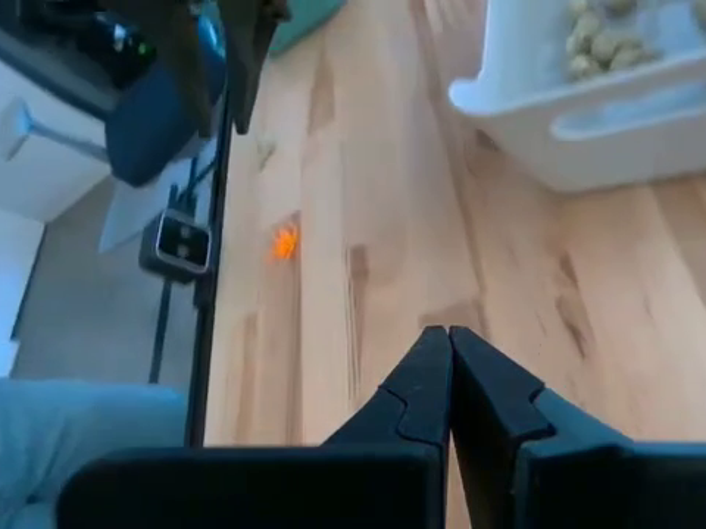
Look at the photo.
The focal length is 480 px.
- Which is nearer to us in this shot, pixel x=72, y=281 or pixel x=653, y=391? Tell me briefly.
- The nearer one is pixel x=653, y=391.
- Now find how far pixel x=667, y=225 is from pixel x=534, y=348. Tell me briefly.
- About 3.2 in, straight-line.
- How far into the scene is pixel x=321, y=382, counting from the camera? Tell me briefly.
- About 11.6 in from the camera.
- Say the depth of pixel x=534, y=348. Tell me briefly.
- Approximately 8.5 in.
